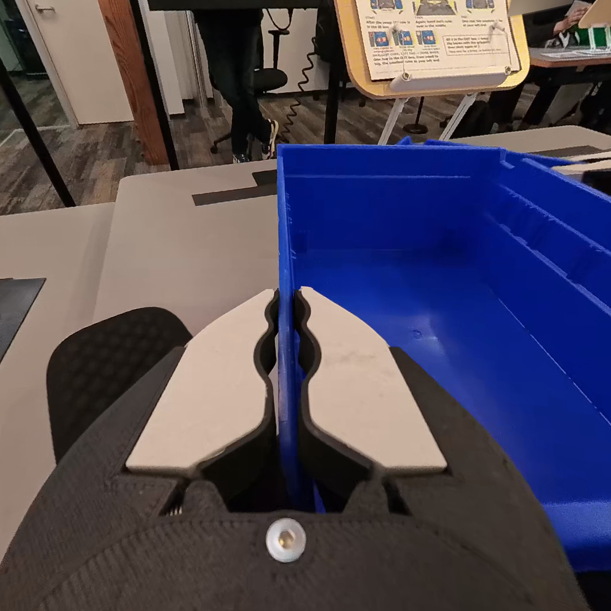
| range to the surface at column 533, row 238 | 262 millimeters |
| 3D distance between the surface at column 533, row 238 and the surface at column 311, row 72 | 4993 millimeters |
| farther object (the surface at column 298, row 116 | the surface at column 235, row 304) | The surface at column 298, row 116 |
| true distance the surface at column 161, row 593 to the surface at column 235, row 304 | 361 millimeters |
